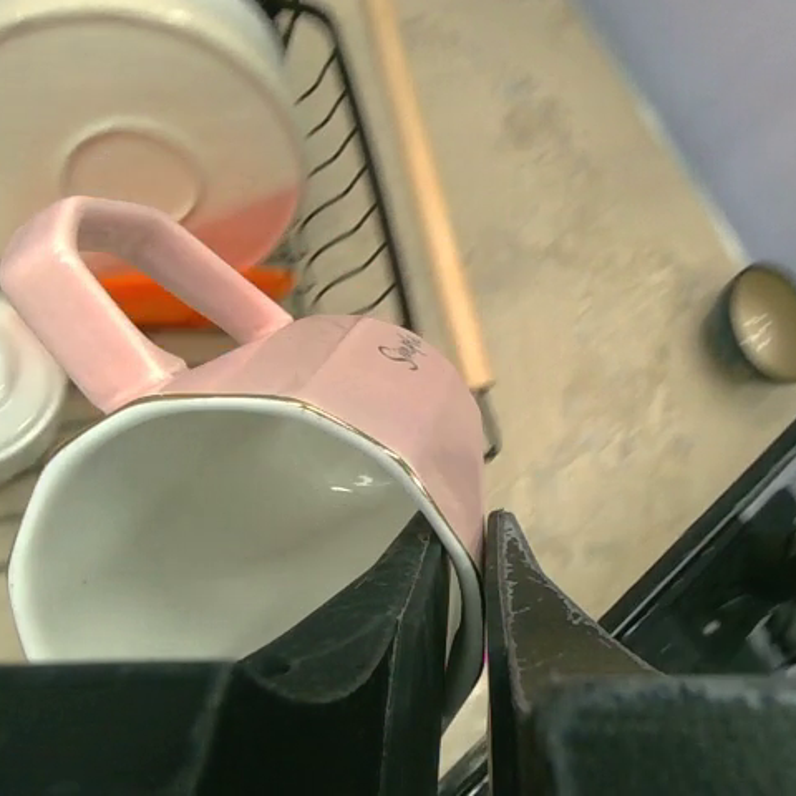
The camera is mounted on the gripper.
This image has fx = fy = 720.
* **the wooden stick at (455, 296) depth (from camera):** 379 millimetres
